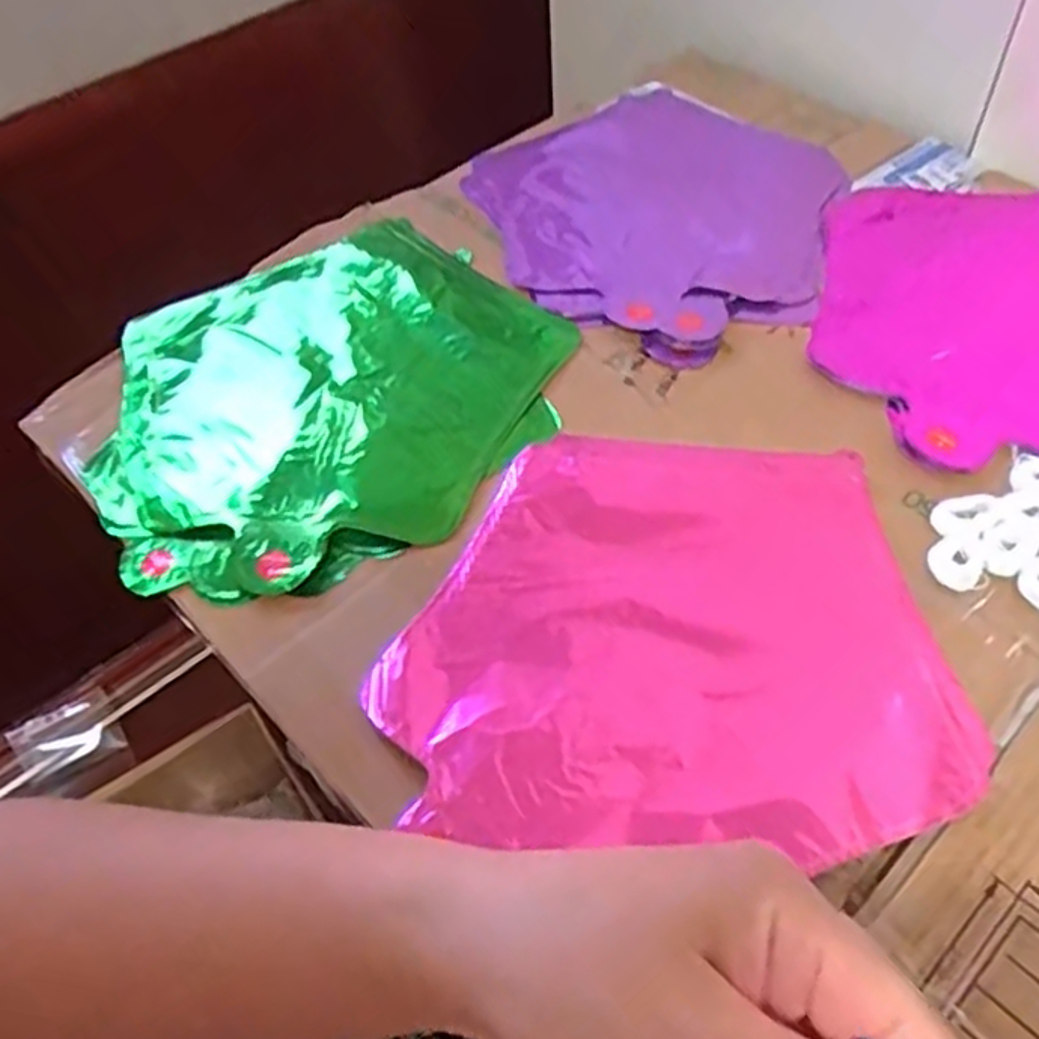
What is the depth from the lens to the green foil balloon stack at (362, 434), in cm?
50.8
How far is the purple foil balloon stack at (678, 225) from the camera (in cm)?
59.4
